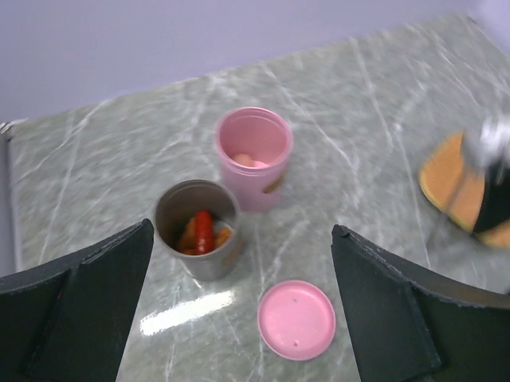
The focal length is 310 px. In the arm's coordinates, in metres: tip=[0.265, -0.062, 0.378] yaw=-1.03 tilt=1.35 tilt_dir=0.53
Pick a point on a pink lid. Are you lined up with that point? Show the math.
Pink lid: at (296, 313)
Spot straight below the gripper: (243, 313)
Gap right in the picture: about 0.082 m
Gap up in the picture: about 0.000 m
Picture right, in the arm's axes = (cos(yaw), sin(yaw)) = (cos(-1.03), sin(-1.03)) = (0.515, -0.857)
Picture up, in the arm's axes = (-sin(yaw), cos(yaw)) = (0.857, 0.515)
Move = gap right * picture right + gap up * picture up = 0.082 * (0.515, -0.857) + 0.000 * (0.857, 0.515) = (0.042, -0.070) m
Goal = tip + move = (0.265, -0.062) + (0.042, -0.070) = (0.307, -0.132) m
Distance to move = sqrt(0.042^2 + (-0.070)^2) = 0.082 m
Lined up (within 0.02 m)? 0.082 >= 0.02, so no
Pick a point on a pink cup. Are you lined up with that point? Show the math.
Pink cup: at (253, 131)
Spot straight below the gripper: (243, 313)
Gap right in the picture: about 0.010 m
Gap up in the picture: about 0.260 m
Picture right, in the arm's axes = (cos(yaw), sin(yaw)) = (cos(-1.03), sin(-1.03)) = (0.515, -0.857)
Picture up, in the arm's axes = (-sin(yaw), cos(yaw)) = (0.857, 0.515)
Move = gap right * picture right + gap up * picture up = 0.010 * (0.515, -0.857) + 0.260 * (0.857, 0.515) = (0.228, 0.125) m
Goal = tip + move = (0.265, -0.062) + (0.228, 0.125) = (0.493, 0.063) m
Distance to move = sqrt(0.228^2 + 0.125^2) = 0.260 m
Lined up (within 0.02 m)? 0.260 >= 0.02, so no
